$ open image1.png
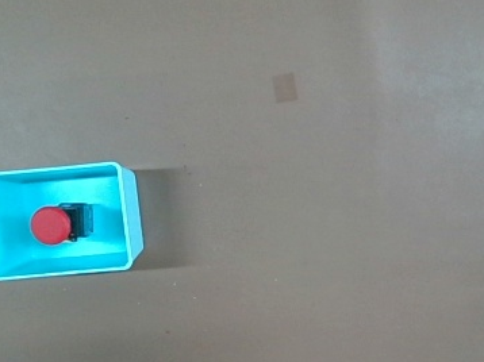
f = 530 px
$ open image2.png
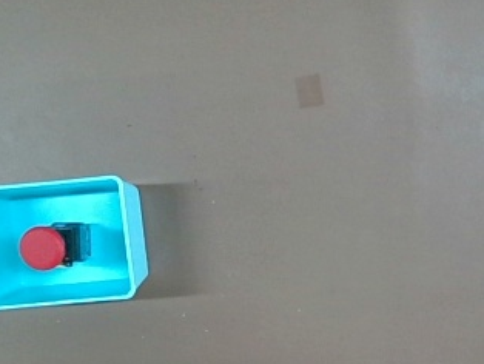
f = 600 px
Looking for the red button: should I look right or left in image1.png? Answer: left
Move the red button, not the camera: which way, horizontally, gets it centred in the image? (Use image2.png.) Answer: right
